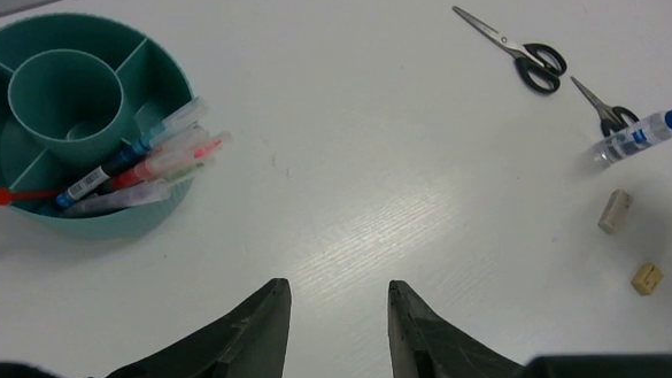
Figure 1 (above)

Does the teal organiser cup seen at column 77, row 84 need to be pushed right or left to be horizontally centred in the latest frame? right
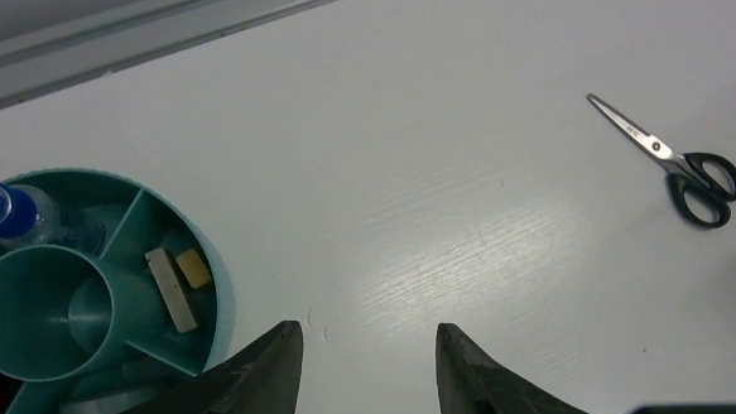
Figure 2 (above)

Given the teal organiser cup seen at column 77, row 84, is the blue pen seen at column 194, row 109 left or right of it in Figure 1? right
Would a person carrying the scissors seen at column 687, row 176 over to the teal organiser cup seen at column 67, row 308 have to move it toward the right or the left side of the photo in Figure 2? left
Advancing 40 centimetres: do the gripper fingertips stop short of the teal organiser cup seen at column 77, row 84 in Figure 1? no
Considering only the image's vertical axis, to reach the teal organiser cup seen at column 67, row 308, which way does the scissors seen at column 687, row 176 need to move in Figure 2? down
